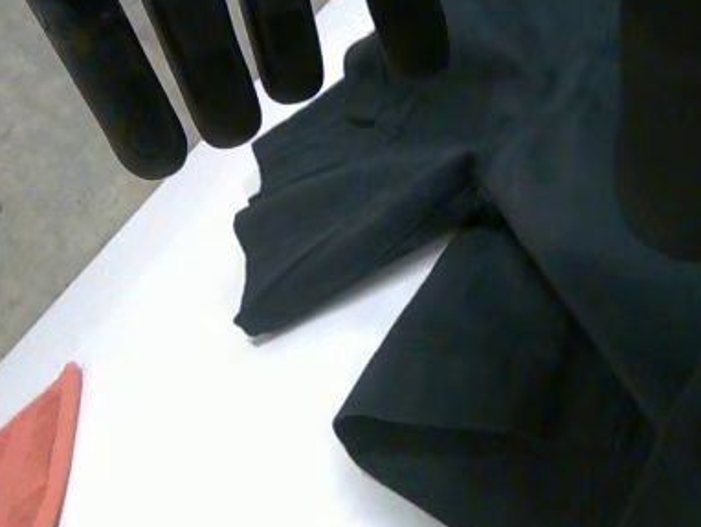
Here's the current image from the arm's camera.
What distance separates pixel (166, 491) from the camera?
37.0 centimeters
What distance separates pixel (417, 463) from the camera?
25.6 centimeters
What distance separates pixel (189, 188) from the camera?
68.9 centimeters
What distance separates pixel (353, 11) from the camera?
71.6 centimeters
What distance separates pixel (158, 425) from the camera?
42.0 centimeters
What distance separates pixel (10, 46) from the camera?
68.3 centimeters
